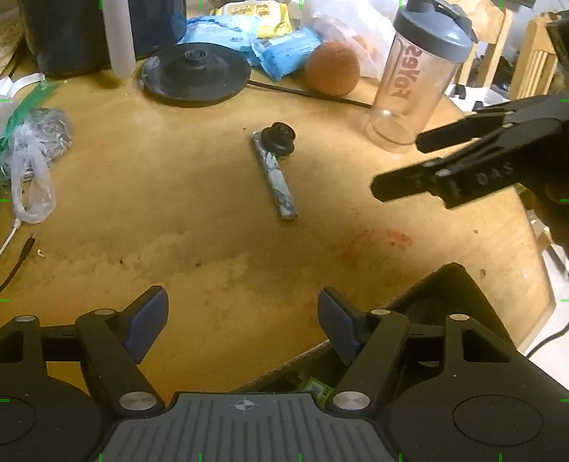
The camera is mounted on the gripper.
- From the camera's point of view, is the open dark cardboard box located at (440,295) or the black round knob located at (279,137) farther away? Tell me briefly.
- The black round knob is further.
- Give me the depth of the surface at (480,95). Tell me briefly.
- Its depth is about 0.766 meters.
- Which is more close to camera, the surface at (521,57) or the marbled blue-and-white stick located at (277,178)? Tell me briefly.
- It's the marbled blue-and-white stick located at (277,178).
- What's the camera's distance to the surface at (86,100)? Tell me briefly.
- The depth is 0.404 meters.
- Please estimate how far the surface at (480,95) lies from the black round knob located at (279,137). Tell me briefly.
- Looks like 0.678 meters.
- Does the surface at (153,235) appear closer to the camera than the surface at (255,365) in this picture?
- No
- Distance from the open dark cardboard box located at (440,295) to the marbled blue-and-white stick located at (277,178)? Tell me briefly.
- approx 0.197 meters
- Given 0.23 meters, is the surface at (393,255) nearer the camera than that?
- No
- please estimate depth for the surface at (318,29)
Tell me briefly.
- Looks like 0.520 meters.
